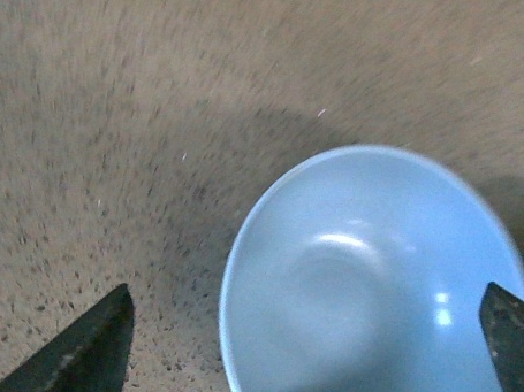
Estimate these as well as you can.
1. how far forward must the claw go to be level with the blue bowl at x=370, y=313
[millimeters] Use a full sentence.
Counting only the direction the gripper points, the blue bowl at x=370, y=313 is ahead of the jaw tips by 110 millimeters.
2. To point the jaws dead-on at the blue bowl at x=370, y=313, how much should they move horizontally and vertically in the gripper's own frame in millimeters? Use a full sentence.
You point straight at the blue bowl at x=370, y=313 after moving 52 millimeters right and 109 millimeters down.
